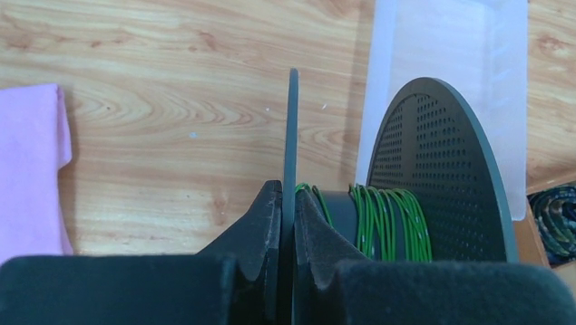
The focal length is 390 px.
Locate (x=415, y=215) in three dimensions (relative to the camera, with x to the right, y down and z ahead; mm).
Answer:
(55, 23, 170)

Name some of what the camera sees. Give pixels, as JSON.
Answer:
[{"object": "green cables", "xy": [381, 220]}]

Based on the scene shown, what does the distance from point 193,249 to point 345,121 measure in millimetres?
211

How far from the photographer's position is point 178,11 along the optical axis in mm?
418

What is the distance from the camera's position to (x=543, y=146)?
0.497 meters

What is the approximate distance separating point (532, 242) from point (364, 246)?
0.351 meters

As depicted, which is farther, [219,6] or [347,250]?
[219,6]

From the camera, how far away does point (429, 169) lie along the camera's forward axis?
169 millimetres

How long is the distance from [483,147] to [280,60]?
0.332m

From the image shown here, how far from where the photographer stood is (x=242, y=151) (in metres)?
0.410

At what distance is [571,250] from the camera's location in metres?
0.420

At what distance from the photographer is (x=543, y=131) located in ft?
1.644

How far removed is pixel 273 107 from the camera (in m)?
0.425

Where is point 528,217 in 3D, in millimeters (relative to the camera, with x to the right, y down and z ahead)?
(257, 59, 418)

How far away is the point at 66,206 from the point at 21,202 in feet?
0.151

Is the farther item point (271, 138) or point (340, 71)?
point (340, 71)

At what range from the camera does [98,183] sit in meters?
0.374

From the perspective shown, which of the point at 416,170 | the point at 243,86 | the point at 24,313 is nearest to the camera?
the point at 24,313
